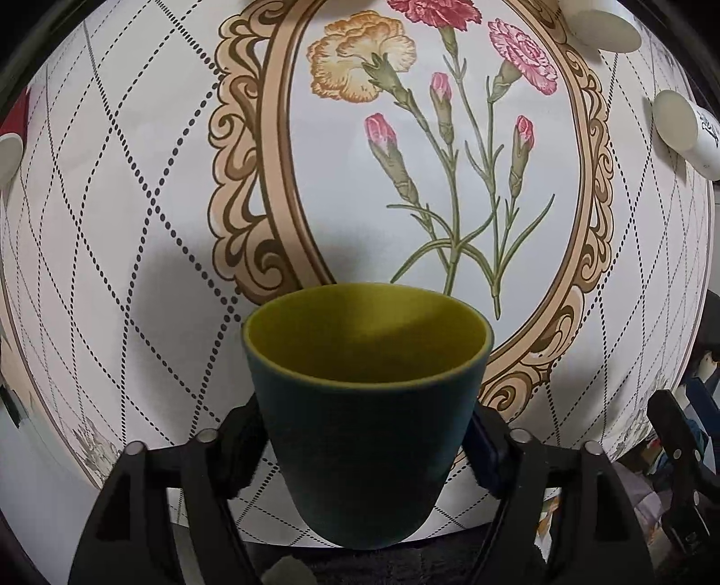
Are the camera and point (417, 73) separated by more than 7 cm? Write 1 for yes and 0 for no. 1
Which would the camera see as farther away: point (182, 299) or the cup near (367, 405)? point (182, 299)
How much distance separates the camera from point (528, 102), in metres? 0.122 m
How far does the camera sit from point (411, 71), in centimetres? 11.7 cm
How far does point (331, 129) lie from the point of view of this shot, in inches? 5.0 in
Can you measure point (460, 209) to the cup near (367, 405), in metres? 0.130 m
